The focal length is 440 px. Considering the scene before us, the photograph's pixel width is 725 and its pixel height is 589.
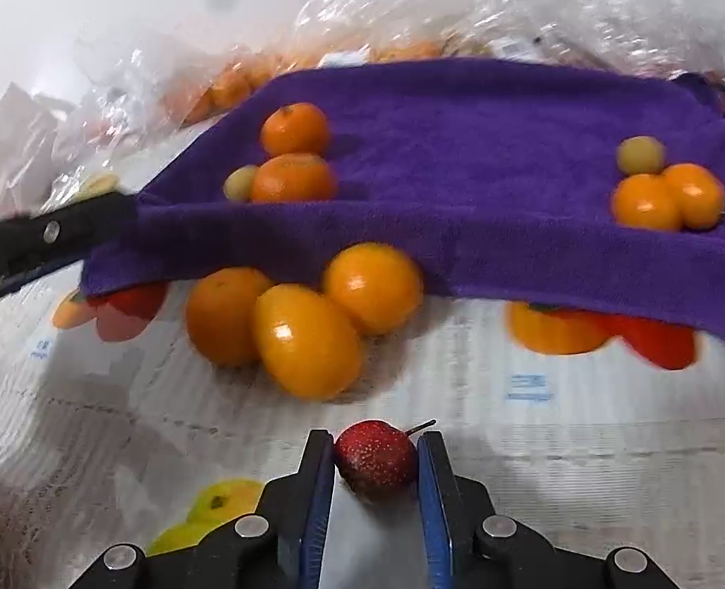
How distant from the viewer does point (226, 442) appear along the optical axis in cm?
14.2

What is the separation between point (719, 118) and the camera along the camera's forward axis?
0.595 ft

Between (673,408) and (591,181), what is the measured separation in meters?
0.14

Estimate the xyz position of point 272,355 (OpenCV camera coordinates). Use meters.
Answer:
(-0.029, 0.020, 0.138)

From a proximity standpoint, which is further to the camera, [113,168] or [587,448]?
[113,168]

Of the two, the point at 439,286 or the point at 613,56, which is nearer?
the point at 439,286

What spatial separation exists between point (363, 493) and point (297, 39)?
0.43 meters

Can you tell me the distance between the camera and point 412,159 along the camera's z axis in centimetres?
24.9

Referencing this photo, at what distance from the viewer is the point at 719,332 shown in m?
0.13

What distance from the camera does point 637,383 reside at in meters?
0.13

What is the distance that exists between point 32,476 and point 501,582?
0.19m

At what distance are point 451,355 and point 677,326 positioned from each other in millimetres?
95

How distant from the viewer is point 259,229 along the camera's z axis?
0.18 m

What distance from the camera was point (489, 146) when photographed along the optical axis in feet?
0.81

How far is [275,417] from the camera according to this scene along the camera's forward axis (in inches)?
5.80

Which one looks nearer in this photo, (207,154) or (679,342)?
(679,342)

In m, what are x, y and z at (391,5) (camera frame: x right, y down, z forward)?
(0.026, -0.287, 0.363)

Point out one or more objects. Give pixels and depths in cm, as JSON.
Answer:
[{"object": "purple towel", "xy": [479, 185], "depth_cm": 21.9}, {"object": "small speckled red fruit", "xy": [373, 458], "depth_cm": 10.9}, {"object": "fruit-print tablecloth", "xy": [613, 439], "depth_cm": 11.6}]
